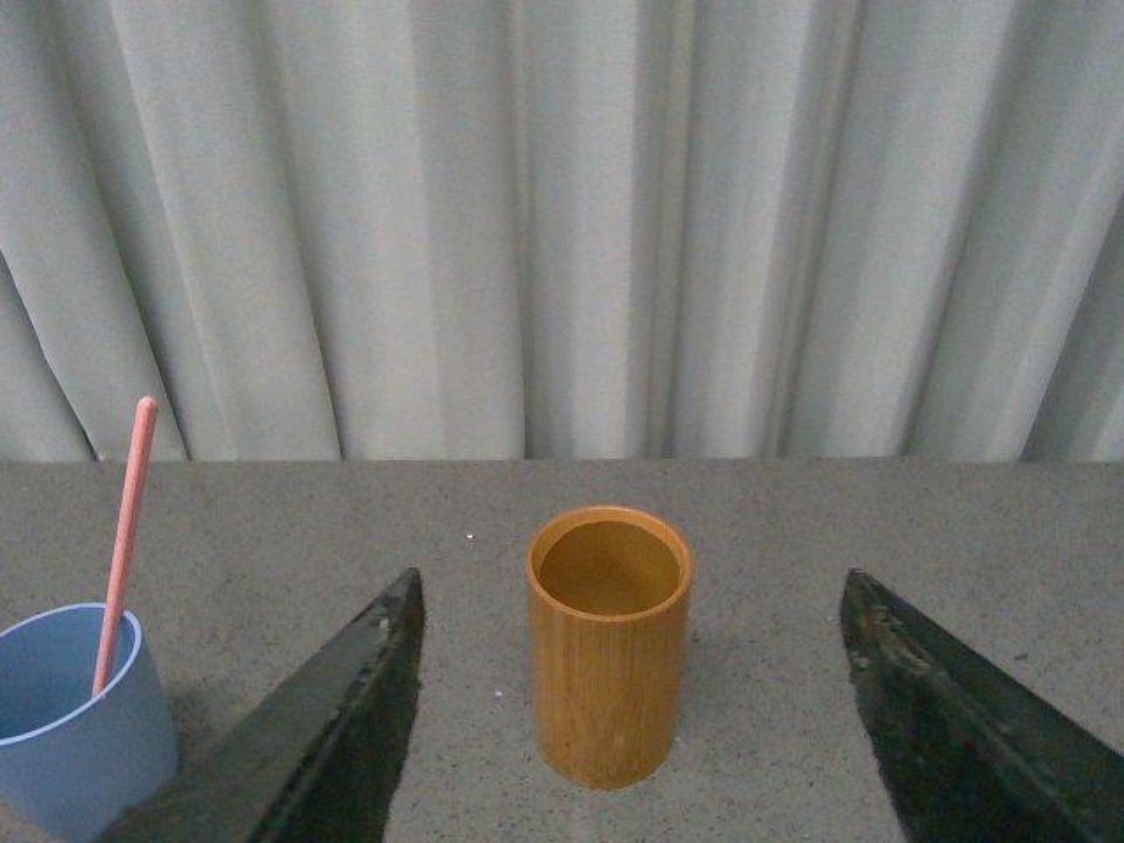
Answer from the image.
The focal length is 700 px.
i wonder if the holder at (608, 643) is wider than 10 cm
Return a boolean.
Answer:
false
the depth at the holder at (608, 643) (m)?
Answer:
0.31
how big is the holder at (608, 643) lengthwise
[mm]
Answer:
148
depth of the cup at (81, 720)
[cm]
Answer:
29
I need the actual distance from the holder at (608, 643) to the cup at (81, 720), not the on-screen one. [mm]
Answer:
225
